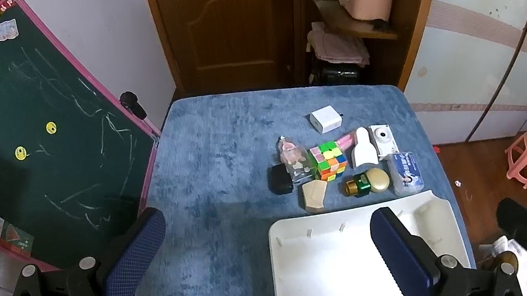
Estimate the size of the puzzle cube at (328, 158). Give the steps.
Real size ≈ 7.3 cm
Edge pixels: (324, 143), (334, 179)
Apparent size = √((334 − 324)² + (179 − 143)²) = 37 px
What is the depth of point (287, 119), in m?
0.585
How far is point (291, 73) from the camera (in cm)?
160.8
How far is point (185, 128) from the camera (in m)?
0.586
